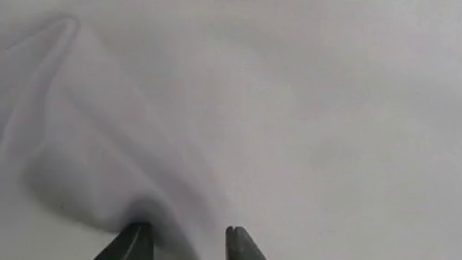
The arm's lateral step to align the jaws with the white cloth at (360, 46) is six centimetres right.
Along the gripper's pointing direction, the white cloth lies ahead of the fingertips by eight centimetres.
